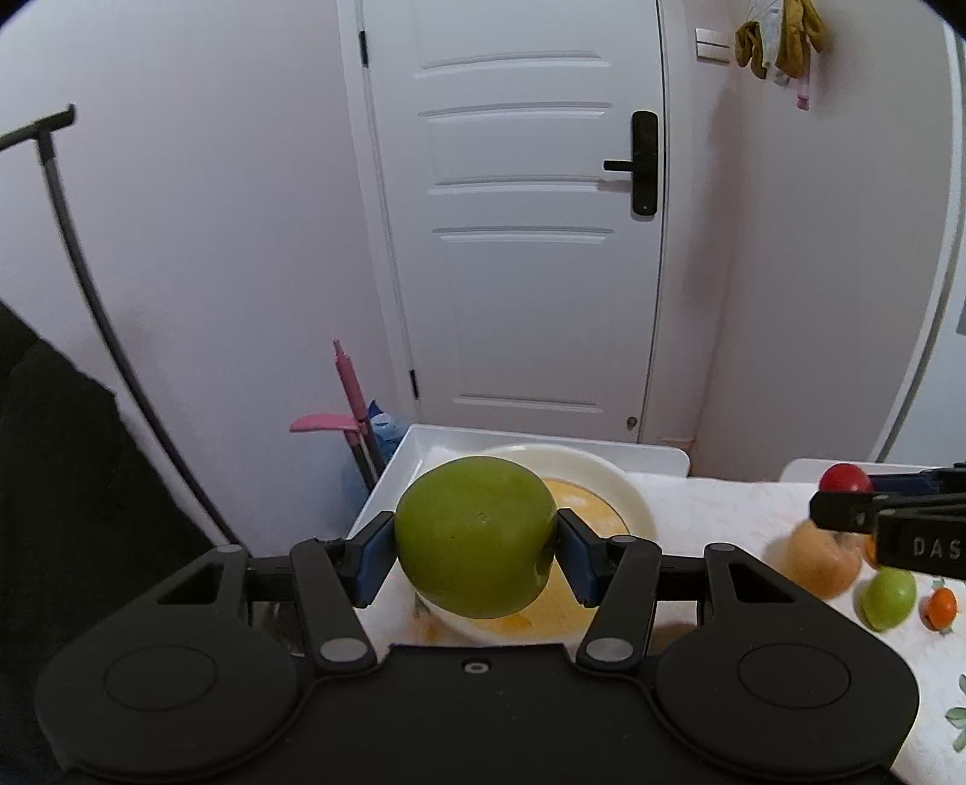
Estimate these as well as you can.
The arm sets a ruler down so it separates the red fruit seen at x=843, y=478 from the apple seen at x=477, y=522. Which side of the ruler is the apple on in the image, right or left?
Left.
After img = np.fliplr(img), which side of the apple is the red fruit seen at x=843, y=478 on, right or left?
Left.
